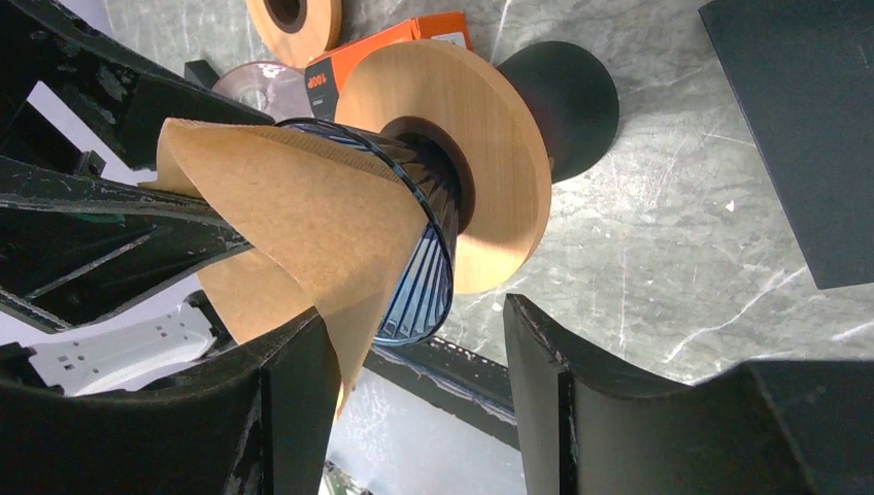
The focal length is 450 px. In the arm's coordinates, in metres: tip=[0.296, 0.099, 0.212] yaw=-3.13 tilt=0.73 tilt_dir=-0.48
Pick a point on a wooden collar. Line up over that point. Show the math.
Wooden collar: at (495, 144)
Spot straight below the gripper: (446, 287)
Error right in the image ~ -0.014 m, after correcting for the viewing angle (in raw pixels, the point is right of the landing spot)
Error up in the image ~ 0.035 m
Image right, in the arm's axes = (cos(yaw), sin(yaw)) = (cos(-3.13), sin(-3.13)) = (-1.000, -0.012)
Image up, in the arm's axes = (-sin(yaw), cos(yaw)) = (0.012, -1.000)
Move = error right * image right + error up * image up = -0.014 * (-1.000, -0.012) + 0.035 * (0.012, -1.000) = (0.014, -0.035) m
New position = tip + move = (0.296, 0.099) + (0.014, -0.035) = (0.310, 0.064) m
Distance to move = sqrt(0.014**2 + (-0.035)**2) = 0.038 m
Lined up before the move (within 0.02 m)? 0.038 >= 0.02, so no
